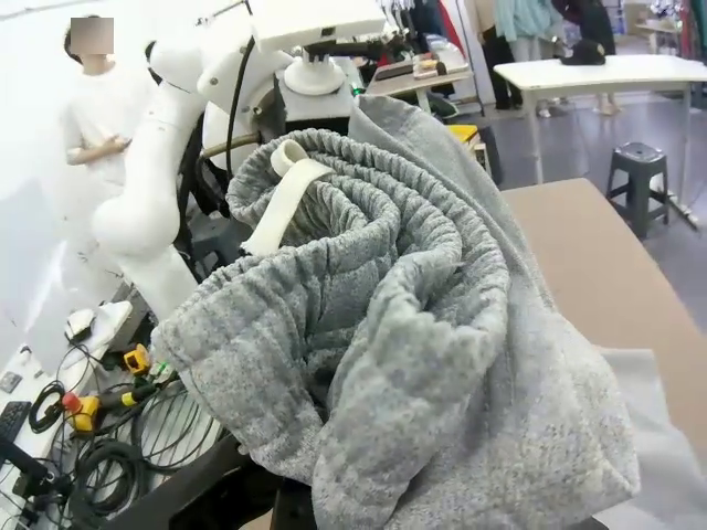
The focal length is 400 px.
Q: Compute the depth of point (202, 431) in camera coordinates. Measure in meters. Digits only.
A: 0.665
Q: What is the depth value of point (17, 358), in meters? Digits only.
A: 0.988
Q: From the camera, how far is point (486, 118), in meters? Digits only.
A: 3.668
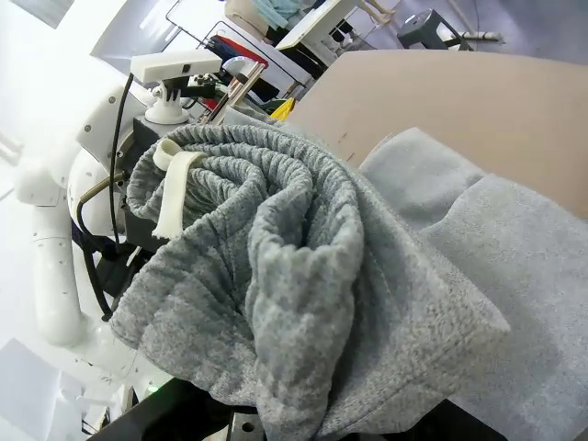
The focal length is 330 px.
Q: Compute the depth of point (12, 281) in camera coordinates. Measure in meters. Digits only.
A: 2.281
Q: What is the depth value of point (119, 390), in meters? Digits only.
A: 0.947
Q: From the camera, how far is point (168, 20), in meters? Digits only.
A: 3.672
